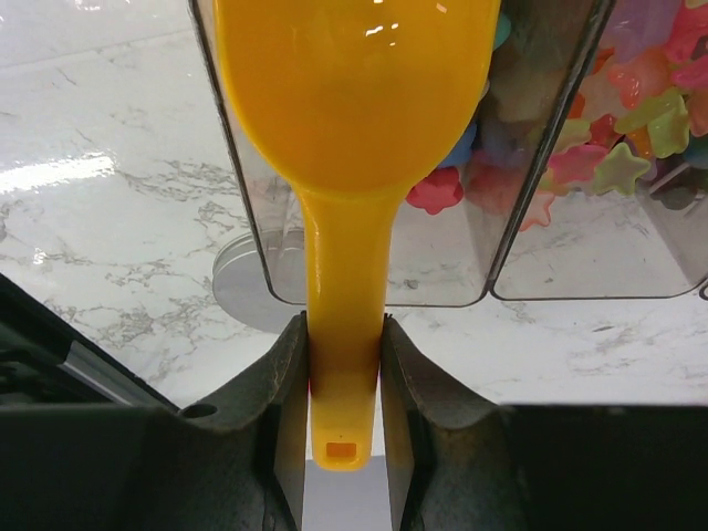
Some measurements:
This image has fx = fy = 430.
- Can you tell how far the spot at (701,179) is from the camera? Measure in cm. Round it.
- roughly 18 centimetres
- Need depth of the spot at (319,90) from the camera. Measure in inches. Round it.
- roughly 3 inches
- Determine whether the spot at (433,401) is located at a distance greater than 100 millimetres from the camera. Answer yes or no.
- no
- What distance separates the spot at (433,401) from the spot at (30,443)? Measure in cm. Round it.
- roughly 6 centimetres
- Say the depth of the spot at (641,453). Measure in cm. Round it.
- roughly 3 centimetres
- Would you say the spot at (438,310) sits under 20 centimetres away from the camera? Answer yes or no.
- no
